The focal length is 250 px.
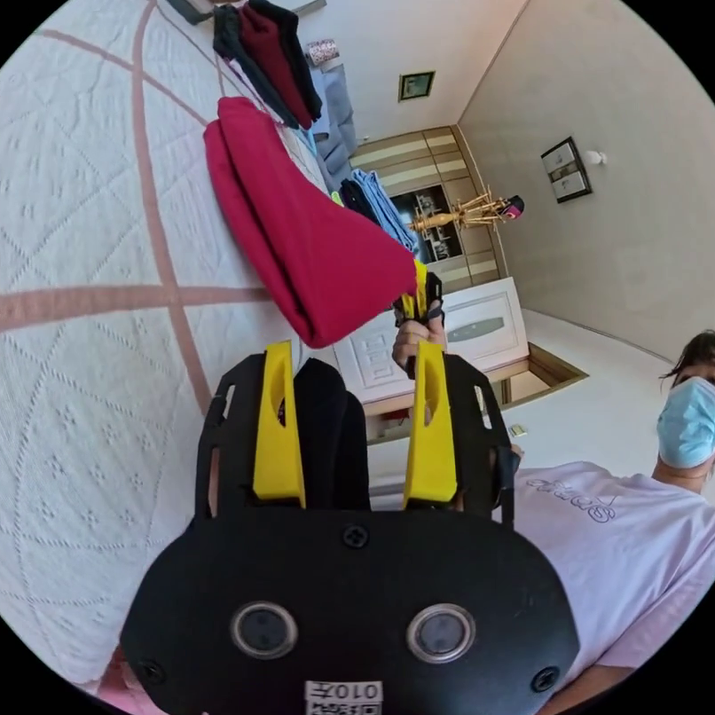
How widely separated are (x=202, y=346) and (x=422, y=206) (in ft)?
14.536

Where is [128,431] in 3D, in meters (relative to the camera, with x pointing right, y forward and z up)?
(-0.098, 0.077, -0.034)

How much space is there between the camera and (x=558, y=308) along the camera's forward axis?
262.0 cm

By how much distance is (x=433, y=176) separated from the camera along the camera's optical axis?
10.982ft

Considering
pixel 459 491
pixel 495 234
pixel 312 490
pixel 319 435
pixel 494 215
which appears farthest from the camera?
pixel 495 234

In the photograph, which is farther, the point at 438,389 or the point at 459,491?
the point at 438,389

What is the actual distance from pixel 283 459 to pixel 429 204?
451.4 centimetres

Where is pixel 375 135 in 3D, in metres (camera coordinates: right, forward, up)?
(0.349, 3.046, 3.572)

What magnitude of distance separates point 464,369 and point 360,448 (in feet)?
1.517

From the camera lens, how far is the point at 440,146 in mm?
3148

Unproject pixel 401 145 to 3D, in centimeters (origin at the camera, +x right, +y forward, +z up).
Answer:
(78.6, 320.7, 349.7)

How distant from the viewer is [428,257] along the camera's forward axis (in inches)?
150.89

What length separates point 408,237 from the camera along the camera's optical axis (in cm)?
91.6

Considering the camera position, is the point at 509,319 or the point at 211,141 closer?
the point at 211,141

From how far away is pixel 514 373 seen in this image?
8.222ft

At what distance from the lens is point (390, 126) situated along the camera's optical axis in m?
2.860

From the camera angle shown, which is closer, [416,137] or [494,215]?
[494,215]

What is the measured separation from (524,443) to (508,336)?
143.1 centimetres

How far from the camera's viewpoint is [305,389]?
1.314 feet

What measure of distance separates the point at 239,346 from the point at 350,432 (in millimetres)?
370

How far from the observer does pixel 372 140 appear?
318.2cm

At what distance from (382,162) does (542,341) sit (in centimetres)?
358.3

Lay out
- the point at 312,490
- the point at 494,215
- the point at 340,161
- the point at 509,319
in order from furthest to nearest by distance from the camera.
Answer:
the point at 340,161 → the point at 509,319 → the point at 494,215 → the point at 312,490
